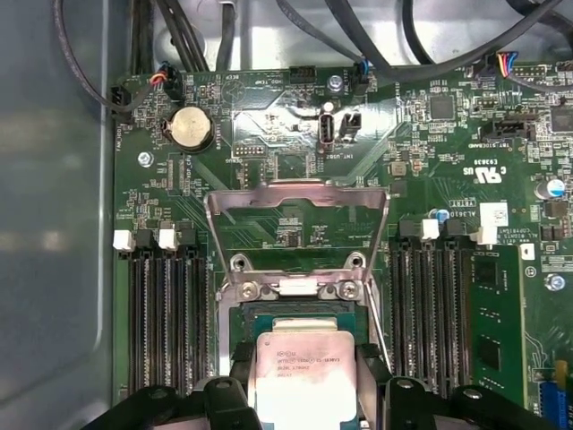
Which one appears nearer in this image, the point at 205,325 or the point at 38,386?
the point at 38,386

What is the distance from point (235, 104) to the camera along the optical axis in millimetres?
176

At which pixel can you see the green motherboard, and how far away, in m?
[269,116], 0.175 m

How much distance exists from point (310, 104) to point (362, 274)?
8.6cm

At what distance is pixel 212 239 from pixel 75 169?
6.6cm

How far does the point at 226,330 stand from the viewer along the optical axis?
167 millimetres

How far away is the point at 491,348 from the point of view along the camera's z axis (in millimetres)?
146

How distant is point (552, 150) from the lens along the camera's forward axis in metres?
0.169

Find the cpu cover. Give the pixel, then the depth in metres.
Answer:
(296, 190), 0.174 metres

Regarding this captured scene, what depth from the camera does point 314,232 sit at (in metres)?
0.171

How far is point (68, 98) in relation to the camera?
14.6 cm

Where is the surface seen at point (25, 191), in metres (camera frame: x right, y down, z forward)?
(-0.089, -0.010, 0.121)

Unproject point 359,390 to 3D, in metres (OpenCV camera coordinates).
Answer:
(0.031, 0.070, 0.144)

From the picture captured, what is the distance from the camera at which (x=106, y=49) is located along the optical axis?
0.173 meters

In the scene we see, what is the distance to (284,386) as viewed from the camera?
0.154 m

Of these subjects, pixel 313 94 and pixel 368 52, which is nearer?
pixel 368 52

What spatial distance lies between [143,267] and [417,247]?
5.08 inches

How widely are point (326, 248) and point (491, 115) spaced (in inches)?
4.09

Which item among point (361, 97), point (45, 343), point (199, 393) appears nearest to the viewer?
point (199, 393)
